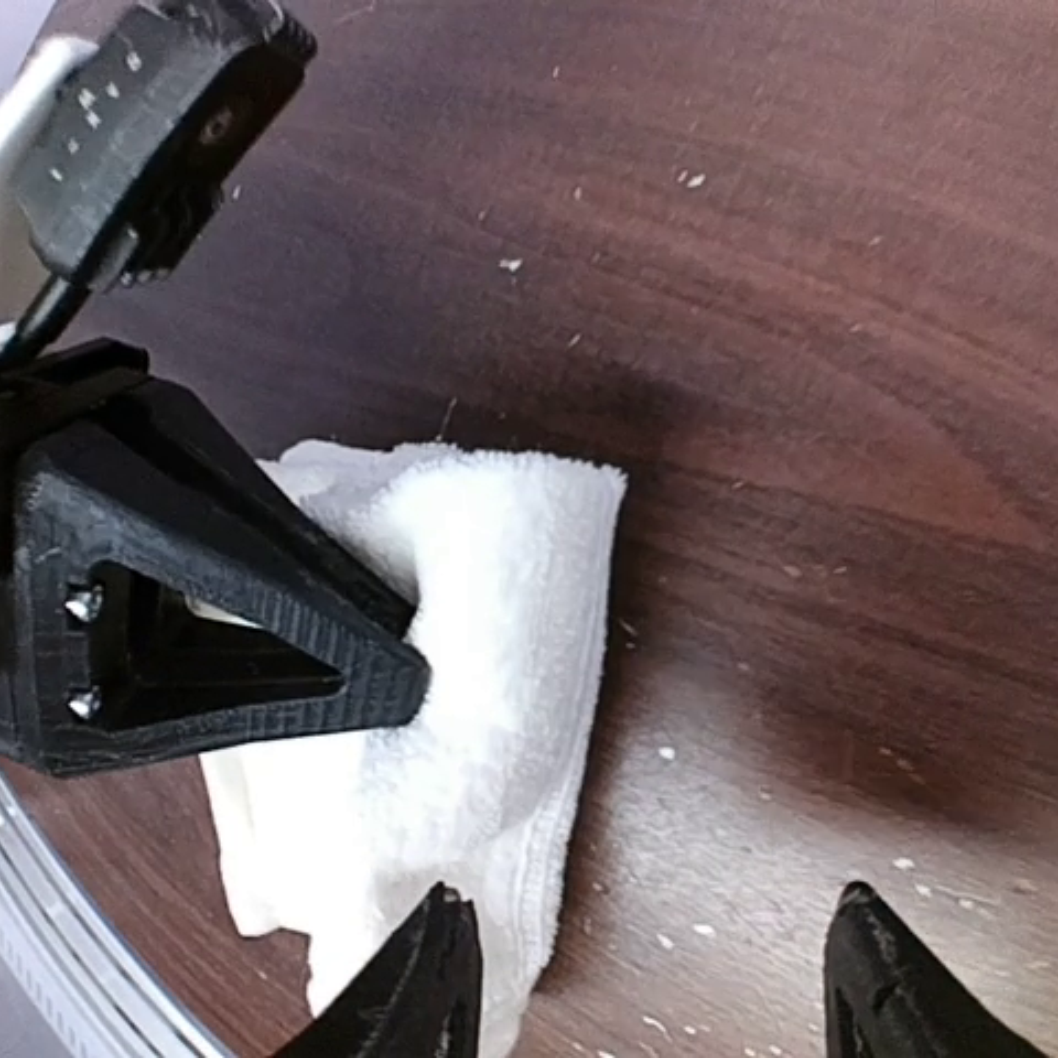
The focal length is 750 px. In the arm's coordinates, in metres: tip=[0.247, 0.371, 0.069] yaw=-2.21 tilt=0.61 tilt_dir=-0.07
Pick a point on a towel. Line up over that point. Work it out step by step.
Towel: pixel (340, 827)
Where the gripper would land: (747, 812)
Gap right in the picture ≈ -0.075 m
Gap up in the picture ≈ -0.002 m
Picture right, in the arm's axes = (cos(yaw), sin(yaw)) = (cos(-2.21), sin(-2.21)) = (-0.597, -0.803)
Picture up, in the arm's axes = (-sin(yaw), cos(yaw)) = (0.803, -0.597)
Move = gap right × picture right + gap up × picture up = -0.075 × (-0.597, -0.803) + (-0.002) × (0.803, -0.597) = (0.043, 0.061) m
Goal = tip + move = (0.247, 0.371) + (0.043, 0.061) = (0.290, 0.432) m
Distance to move = √(0.043² + 0.061²) = 0.075 m
Lined up before moving (within 0.02 m)? 0.075 ≥ 0.02, so no
